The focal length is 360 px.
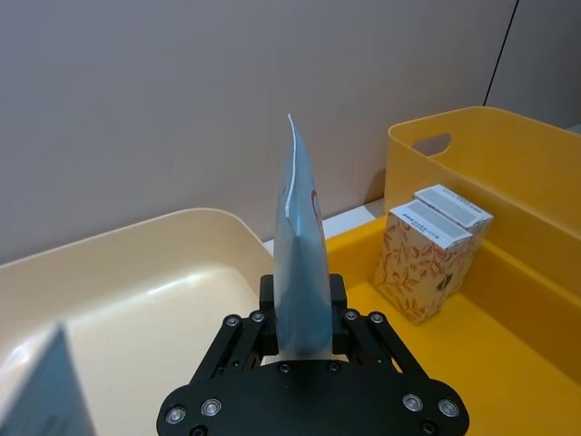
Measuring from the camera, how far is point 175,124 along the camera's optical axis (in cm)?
31.5

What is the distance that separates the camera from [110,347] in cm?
31.9

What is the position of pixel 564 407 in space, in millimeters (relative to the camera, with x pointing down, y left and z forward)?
(147, -216, 278)

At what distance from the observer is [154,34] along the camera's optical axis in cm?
27.0

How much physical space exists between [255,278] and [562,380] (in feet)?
0.90

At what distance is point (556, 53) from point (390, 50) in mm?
372

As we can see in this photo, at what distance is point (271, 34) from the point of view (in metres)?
0.32

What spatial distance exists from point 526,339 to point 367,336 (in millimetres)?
251

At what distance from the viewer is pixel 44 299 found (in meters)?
0.32

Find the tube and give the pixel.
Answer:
(295,209)

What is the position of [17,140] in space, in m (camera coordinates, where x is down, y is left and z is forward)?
(-0.058, 0.200, 0.260)

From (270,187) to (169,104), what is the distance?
14.7 cm

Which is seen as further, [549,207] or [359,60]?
[549,207]

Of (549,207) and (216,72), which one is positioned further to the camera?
(549,207)

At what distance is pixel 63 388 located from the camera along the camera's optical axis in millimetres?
288

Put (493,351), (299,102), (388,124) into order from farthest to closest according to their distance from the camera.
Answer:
(388,124) → (299,102) → (493,351)

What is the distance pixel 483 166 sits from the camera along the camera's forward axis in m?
0.52

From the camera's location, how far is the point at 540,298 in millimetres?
297
